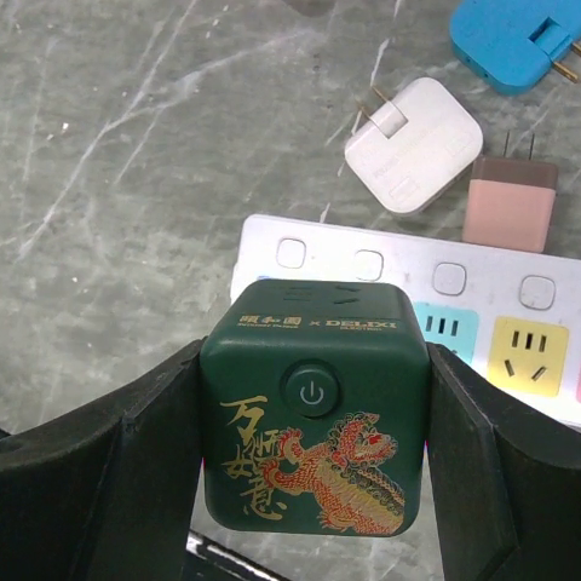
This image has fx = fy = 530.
The dark green cube-shaped plug at x=315, y=368 is at a depth of 12 cm.
To fit around the white plug at x=419, y=142, the fingers should spread 6 cm.
In the real scene, the dark green cube-shaped plug at x=315, y=368 and the white plug at x=419, y=142 are separated by 19 cm, point to point.
The depth of the adapter at x=515, y=36 is 27 cm.
